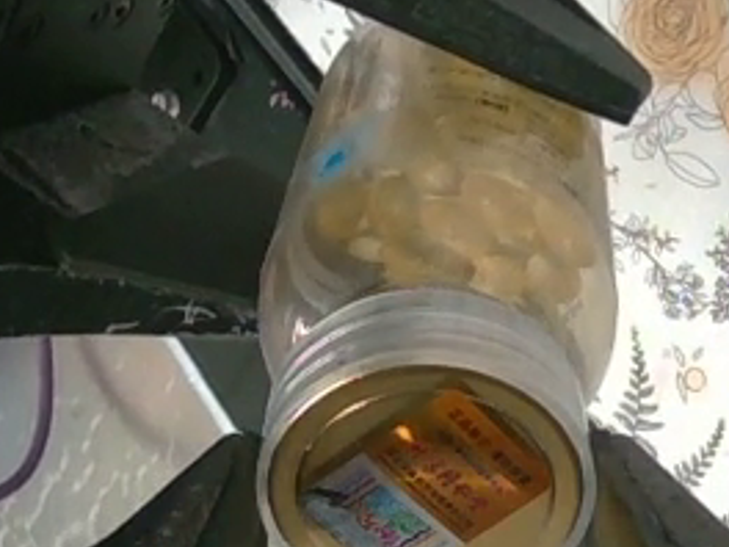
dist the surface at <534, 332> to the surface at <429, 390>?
~0.6 inches
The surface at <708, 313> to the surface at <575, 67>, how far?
~8.6 inches
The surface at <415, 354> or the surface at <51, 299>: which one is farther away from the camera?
the surface at <51, 299>
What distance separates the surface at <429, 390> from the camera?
~5.2 inches
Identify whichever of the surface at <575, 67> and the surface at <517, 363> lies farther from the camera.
the surface at <575, 67>
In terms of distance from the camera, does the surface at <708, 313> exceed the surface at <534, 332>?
yes
